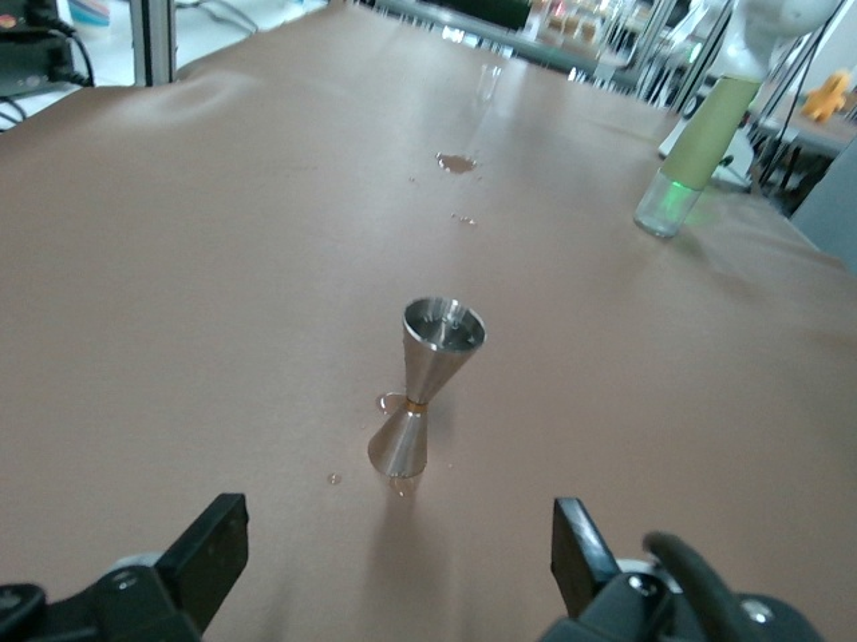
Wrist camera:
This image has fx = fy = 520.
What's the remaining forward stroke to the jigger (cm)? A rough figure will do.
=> 14
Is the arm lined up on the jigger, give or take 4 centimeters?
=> Yes
